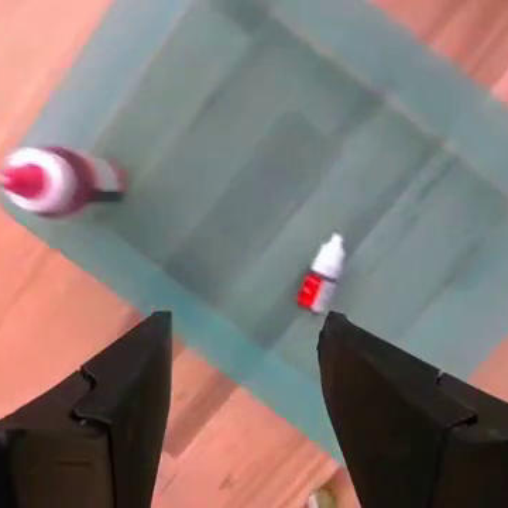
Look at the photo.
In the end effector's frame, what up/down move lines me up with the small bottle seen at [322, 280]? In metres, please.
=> For the arm to point straight at the small bottle seen at [322, 280], its up/down shift in the gripper's frame is 0.049 metres down.
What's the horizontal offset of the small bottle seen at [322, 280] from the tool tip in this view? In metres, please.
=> Compared with the fingertips, the small bottle seen at [322, 280] sits off to the side by 0.055 metres to the right.
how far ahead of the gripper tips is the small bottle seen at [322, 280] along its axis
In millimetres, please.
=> The gripper's remaining advance to be level with the small bottle seen at [322, 280] is 153 millimetres.
